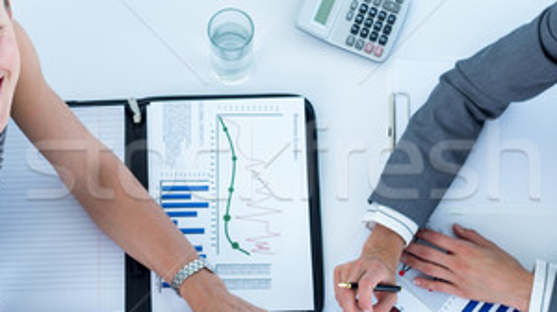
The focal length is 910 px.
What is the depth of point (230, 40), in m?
1.474
